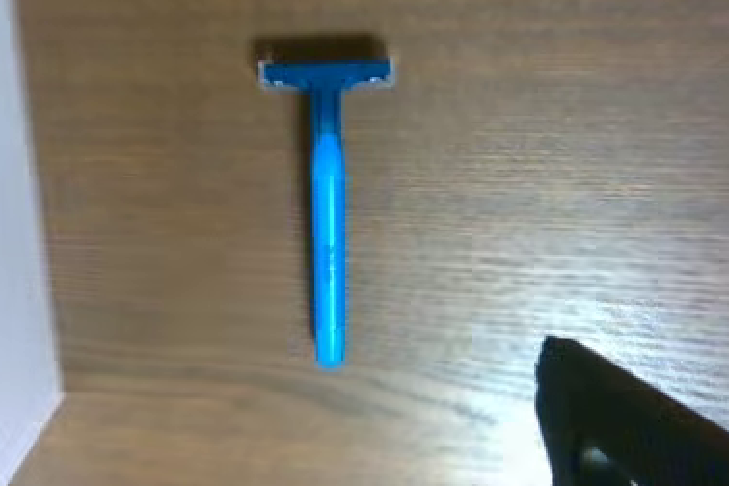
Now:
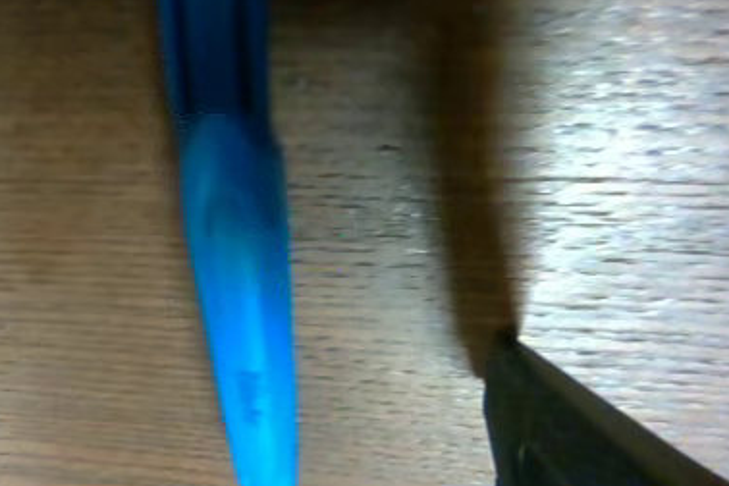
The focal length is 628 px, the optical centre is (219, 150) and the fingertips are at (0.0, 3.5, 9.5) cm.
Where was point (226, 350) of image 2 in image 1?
[320, 232]
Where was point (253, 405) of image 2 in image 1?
[329, 268]
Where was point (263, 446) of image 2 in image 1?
[332, 297]
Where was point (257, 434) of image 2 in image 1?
[329, 287]
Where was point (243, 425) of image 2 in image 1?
[323, 279]
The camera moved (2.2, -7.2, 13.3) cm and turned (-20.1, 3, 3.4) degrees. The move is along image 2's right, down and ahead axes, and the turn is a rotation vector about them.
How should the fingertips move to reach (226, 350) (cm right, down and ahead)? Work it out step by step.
Match in image 1: (320, 232)
Lens distortion: small
With the camera's turn undone = (320, 232) rotated by (20.1, -3, -3.4) degrees = (286, 4)
Shift in y = 4 - 350 = -346 px
Pixels from centre = 4 - 150 = -146 px
Depth = (focal length × move down - pixels from centre × move ahead) / shift = (628 × (-7.2) - (-146) × 13.3) / (-346) = (-4521.6 - (-1941.8)) / (-346) = -2579.8 / (-346) = 7.5 cm
Right of the camera = (x - centre x) × depth / focal length = (226 - 219) × 7.5 / 628 = 0.1 cm
Down from the camera = (y - centre y) × depth / focal length = (350 - 150) × 7.5 / 628 = 2.4 cm
Offset = (right, down, depth) - fingertips = (0.1, 2.4, 7.5) - (0.0, 3.5, 9.5) = (0.1, -1.1, -2.0) cm
Between the fingers? no
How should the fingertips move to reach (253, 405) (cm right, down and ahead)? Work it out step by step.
Match in image 1: (329, 268)
Lens distortion: small
With the camera's turn undone = (329, 268) rotated by (20.1, -3, -3.4) degrees = (295, 40)
Shift in y = 40 - 405 = -365 px
Pixels from centre = 40 - 150 = -110 px
Depth = (focal length × move down - pixels from centre × move ahead) / shift = (628 × (-7.2) - (-110) × 13.3) / (-365) = (-4521.6 - (-1463)) / (-365) = -3058.6 / (-365) = 8.4 cm
Right of the camera = (x - centre x) × depth / focal length = (253 - 219) × 8.4 / 628 = 0.5 cm
Down from the camera = (y - centre y) × depth / focal length = (405 - 150) × 8.4 / 628 = 3.4 cm
Offset = (right, down, depth) - fingertips = (0.5, 3.4, 8.4) - (0.0, 3.5, 9.5) = (0.5, -0.1, -1.1) cm
Between the fingers? yes
